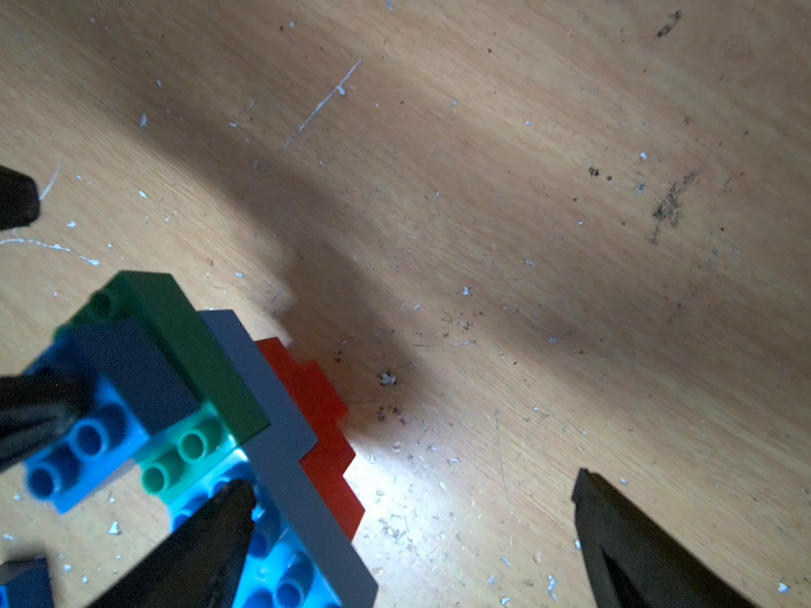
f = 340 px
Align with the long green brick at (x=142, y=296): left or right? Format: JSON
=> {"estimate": "left"}
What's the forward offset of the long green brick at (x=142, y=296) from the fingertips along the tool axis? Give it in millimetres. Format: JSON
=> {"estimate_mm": 25}
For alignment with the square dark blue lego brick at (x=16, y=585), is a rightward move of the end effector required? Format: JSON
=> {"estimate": false}
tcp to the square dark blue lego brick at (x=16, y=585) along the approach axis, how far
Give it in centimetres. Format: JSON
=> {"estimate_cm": 3.8}
